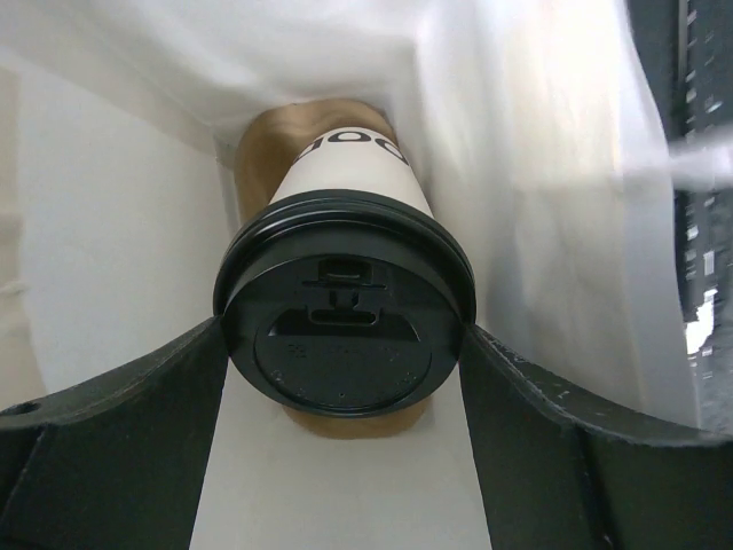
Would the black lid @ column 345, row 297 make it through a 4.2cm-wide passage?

no

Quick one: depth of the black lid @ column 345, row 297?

0.132m

